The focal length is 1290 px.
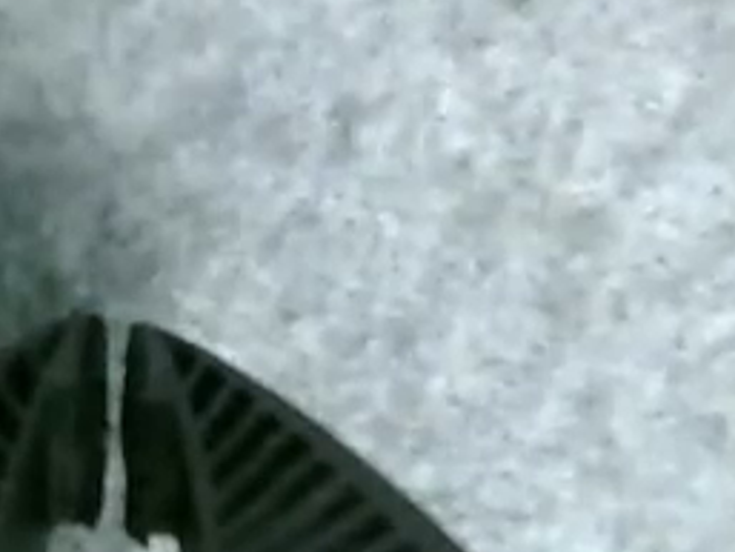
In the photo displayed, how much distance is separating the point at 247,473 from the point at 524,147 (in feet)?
0.17

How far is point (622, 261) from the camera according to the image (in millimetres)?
141

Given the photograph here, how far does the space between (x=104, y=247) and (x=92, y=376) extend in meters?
0.02

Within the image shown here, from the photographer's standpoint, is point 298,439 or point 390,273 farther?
point 390,273

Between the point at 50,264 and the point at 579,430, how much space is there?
0.06 meters

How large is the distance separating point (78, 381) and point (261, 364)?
0.089 feet

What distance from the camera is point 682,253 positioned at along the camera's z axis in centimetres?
14.2

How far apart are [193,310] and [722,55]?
0.06m

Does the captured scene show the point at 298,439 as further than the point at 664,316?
No

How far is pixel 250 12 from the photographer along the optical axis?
134 mm

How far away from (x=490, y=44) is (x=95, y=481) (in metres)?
0.06

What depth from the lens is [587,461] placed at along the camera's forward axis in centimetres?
14.0

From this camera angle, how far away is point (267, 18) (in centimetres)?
13.5

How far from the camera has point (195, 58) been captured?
0.437 feet

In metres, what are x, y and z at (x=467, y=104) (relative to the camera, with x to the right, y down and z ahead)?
(0.011, -0.018, 0.138)

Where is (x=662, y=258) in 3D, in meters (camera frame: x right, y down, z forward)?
(0.031, -0.002, 0.142)

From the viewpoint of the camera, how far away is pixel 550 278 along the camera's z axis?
0.458 feet

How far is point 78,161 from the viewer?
131mm

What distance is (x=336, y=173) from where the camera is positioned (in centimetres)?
13.6

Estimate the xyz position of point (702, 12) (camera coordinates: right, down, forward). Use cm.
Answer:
(3.6, -2.9, 14.3)
